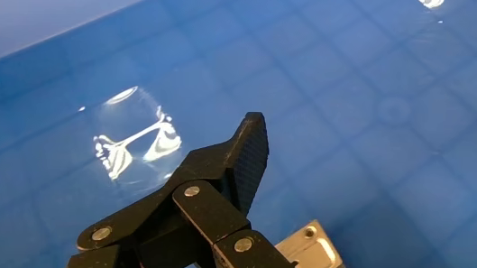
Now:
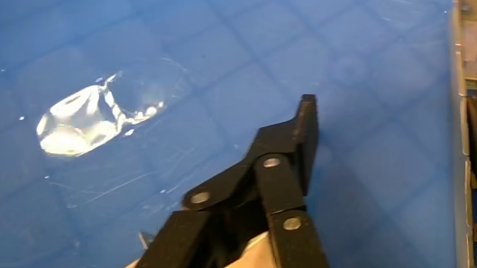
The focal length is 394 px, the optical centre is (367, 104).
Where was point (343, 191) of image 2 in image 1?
[391, 226]
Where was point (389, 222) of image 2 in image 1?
[435, 256]
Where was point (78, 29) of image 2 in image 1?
[144, 69]
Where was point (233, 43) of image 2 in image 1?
[284, 84]
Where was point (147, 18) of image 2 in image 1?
[205, 59]
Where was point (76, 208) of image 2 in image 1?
hidden
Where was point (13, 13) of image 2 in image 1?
[87, 55]
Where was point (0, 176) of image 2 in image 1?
[81, 205]
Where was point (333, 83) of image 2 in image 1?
[377, 122]
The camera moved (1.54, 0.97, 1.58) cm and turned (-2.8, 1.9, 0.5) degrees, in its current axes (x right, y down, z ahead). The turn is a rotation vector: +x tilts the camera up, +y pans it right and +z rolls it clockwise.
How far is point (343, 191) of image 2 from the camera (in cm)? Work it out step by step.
In image 1: (391, 226)
Lens distortion: small
Without the rotation = (391, 226) rotated by (2.8, -1.9, -0.5) degrees = (379, 205)
Parallax in x = 379 − 343 = 36 px
Pixels from centre = 379 − 367 = 12 px
Depth = (focal length × move right − pixels from centre × move ahead) / parallax = (394 × 1.54 − 12 × 1.58) / 36 = (606.76 − 18.96) / 36 = 587.8 / 36 = 16.3 cm
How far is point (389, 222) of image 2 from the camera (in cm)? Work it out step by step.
In image 1: (435, 256)
Lens distortion: small
Without the rotation = (435, 256) rotated by (2.8, -1.9, -0.5) degrees = (422, 233)
Parallax in x = 422 − 389 = 33 px
Pixels from centre = 422 − 367 = 55 px
Depth = (focal length × move right − pixels from centre × move ahead) / parallax = (394 × 1.54 − 55 × 1.58) / 33 = (606.76 − 86.9) / 33 = 519.86 / 33 = 15.8 cm
